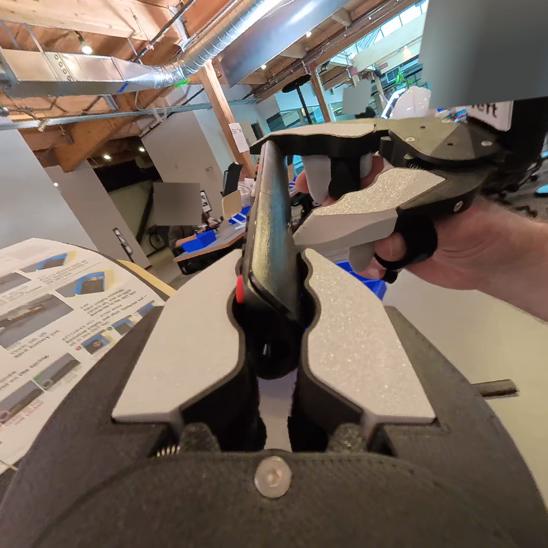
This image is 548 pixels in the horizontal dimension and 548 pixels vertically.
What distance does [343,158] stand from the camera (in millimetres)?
218

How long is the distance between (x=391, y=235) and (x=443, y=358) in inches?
3.82

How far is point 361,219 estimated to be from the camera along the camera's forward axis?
0.141 m

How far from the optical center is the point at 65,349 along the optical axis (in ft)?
1.186

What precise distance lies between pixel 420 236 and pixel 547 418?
0.303m

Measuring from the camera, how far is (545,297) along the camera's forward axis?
0.194 m

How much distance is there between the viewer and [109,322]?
15.98 inches

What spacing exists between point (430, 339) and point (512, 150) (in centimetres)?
36.2

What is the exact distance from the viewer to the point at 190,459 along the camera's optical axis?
51mm

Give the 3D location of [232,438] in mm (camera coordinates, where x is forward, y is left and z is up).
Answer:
(372, 53, -210)

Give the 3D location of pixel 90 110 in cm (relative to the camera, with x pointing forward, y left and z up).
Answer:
(483.6, 303.5, 270.3)

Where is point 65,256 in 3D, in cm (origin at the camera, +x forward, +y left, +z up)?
(49.2, 35.1, 3.0)

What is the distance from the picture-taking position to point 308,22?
3.661 m

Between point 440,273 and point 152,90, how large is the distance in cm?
589.1

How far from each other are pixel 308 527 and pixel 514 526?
0.033 m

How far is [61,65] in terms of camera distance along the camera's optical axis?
9.500ft

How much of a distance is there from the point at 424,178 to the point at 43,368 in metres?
0.425

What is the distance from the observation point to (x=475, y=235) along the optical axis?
18.0cm
